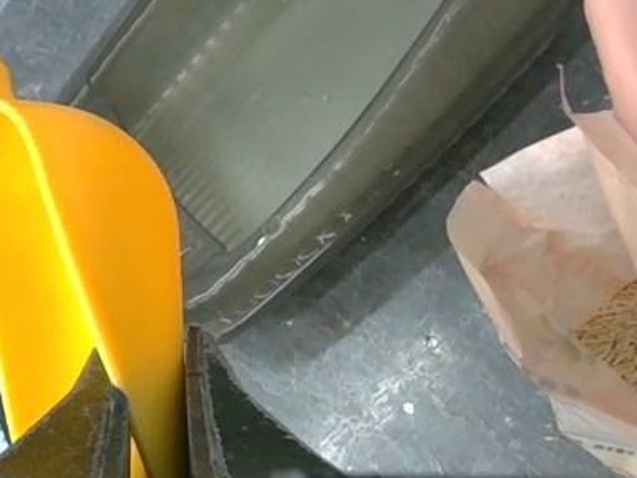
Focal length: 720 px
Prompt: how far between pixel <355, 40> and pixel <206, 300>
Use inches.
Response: 8.9 in.

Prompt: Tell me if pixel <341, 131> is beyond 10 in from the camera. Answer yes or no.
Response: Yes.

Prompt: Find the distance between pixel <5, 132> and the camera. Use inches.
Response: 5.7 in.

